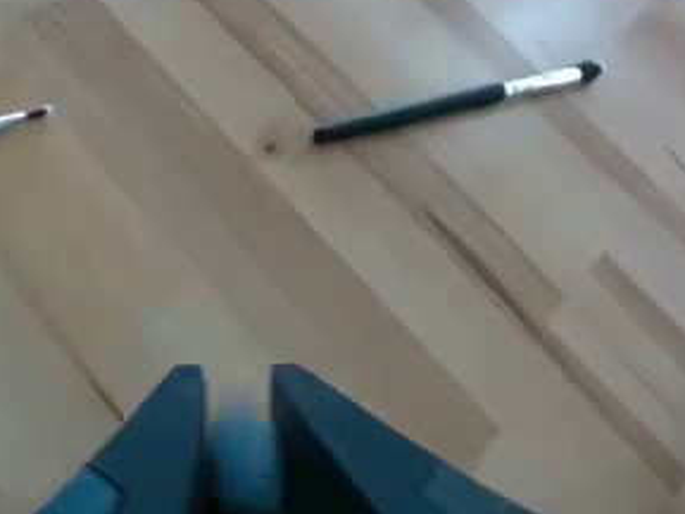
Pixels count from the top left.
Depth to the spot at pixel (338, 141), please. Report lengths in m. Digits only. 0.291
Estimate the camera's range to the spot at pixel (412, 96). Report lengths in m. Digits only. 0.312
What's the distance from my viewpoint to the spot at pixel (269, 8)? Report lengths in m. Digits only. 0.303
